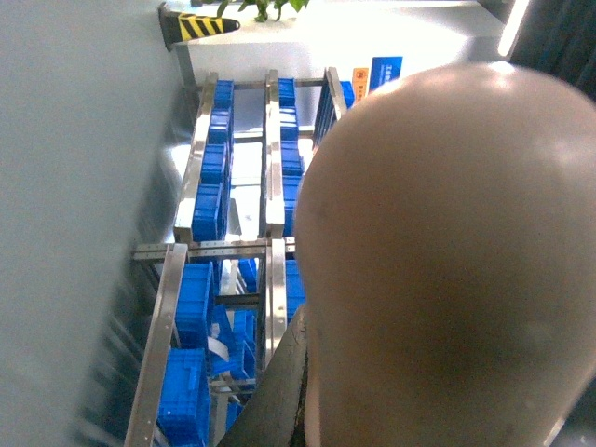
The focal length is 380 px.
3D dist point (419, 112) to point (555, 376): 0.049 m.
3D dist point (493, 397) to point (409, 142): 0.044 m.
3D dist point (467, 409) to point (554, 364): 0.016 m.
